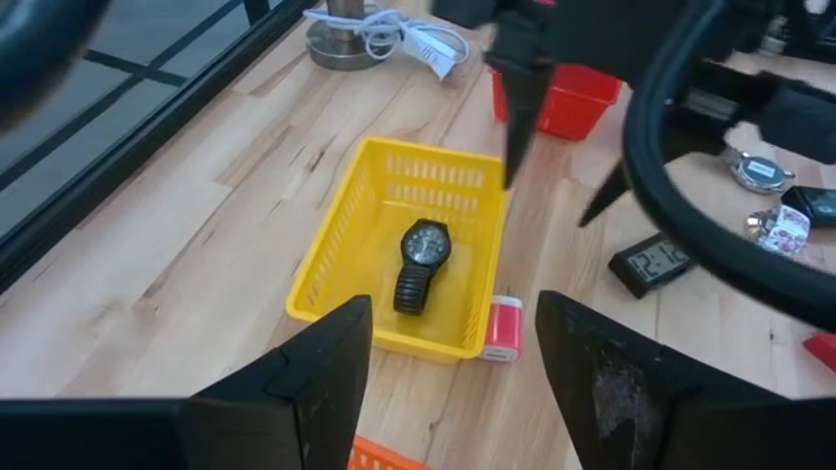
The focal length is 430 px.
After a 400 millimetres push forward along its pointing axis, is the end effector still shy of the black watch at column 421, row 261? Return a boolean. false
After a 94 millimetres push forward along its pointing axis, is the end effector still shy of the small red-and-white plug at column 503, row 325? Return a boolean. true
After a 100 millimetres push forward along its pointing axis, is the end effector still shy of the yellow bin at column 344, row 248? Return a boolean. true
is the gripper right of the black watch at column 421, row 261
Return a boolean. true
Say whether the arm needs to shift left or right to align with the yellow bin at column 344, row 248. left
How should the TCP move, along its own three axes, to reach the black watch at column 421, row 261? 1.1 centimetres left, 6.3 centimetres down, 18.3 centimetres forward
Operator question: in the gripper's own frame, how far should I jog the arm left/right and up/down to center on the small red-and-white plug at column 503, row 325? 4.1 centimetres right, 8.5 centimetres down
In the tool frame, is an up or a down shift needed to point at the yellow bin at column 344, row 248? down
